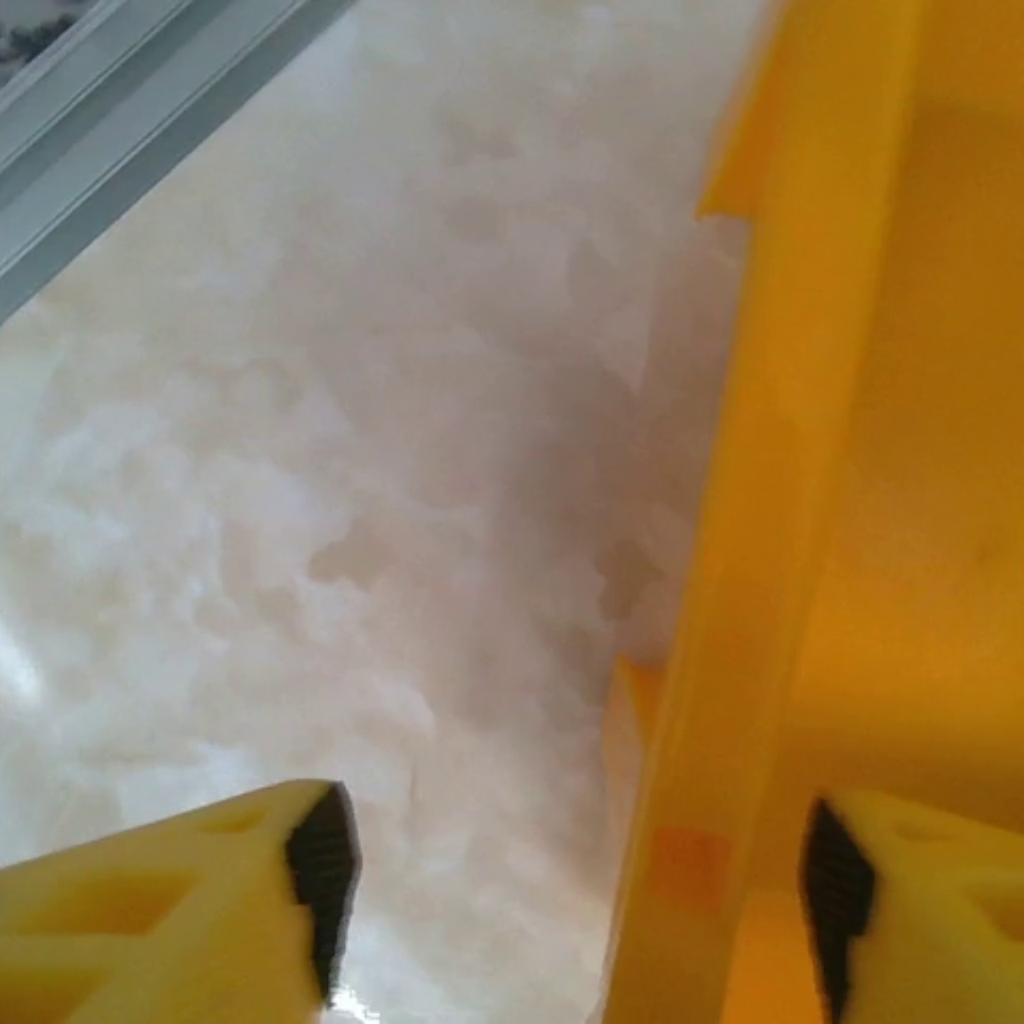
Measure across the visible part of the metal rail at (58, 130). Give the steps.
Physical span ≈ 3.0 cm
Edge pixels: (11, 79), (129, 208)
Apparent span = √((129 - 11)² + (208 - 79)²) = 175 px
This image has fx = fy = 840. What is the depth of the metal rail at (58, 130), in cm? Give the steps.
Distance from the camera = focal length × physical span / apparent span = 840 × 3.0 / 175 = 14.4 cm
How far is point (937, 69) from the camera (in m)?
0.149
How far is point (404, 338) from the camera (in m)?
0.150
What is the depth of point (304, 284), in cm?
15.0
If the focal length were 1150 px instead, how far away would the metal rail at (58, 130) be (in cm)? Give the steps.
Distance from the camera = focal length × physical span / apparent span = 1150 × 3.0 / 175 = 19.7 cm
